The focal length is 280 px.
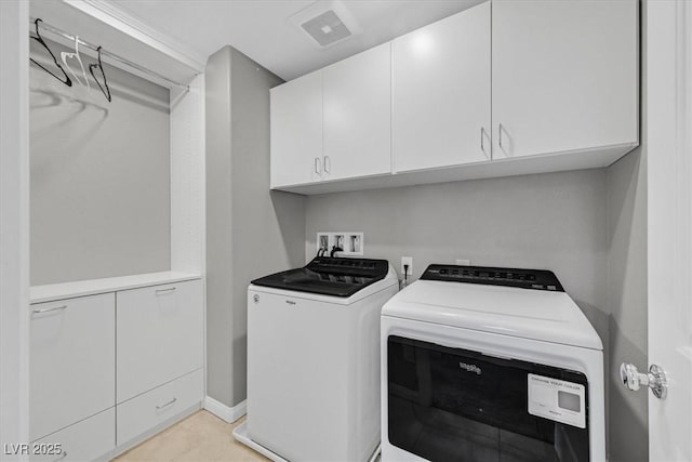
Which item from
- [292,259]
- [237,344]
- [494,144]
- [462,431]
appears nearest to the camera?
[462,431]

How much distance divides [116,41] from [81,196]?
3.07ft

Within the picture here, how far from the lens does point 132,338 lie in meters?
1.59

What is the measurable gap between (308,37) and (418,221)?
1.35 metres

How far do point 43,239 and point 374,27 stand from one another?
7.34 ft

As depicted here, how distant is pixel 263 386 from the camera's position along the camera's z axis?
5.22 feet

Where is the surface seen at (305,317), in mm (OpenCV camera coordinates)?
(-209, 445, 1456)

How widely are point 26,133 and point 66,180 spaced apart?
1.73 metres

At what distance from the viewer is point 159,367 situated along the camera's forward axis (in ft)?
5.65

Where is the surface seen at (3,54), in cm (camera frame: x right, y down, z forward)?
(-46, -24, 38)

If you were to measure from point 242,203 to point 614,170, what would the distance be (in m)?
2.05

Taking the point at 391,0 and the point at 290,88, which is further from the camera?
the point at 290,88

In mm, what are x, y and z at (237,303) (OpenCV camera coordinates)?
(-728, 485, 1895)

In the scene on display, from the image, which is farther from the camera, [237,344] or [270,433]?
[237,344]

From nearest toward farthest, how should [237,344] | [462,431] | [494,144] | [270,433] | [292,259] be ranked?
[462,431] → [494,144] → [270,433] → [237,344] → [292,259]

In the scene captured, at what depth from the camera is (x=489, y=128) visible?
51.6 inches

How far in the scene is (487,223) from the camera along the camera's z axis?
5.57 feet

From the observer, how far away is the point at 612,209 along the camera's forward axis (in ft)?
4.47

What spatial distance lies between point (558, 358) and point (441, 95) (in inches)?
48.0

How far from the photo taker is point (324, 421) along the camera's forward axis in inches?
54.2

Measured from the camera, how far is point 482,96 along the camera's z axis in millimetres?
1318

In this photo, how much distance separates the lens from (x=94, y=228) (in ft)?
5.86

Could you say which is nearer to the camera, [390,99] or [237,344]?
[390,99]
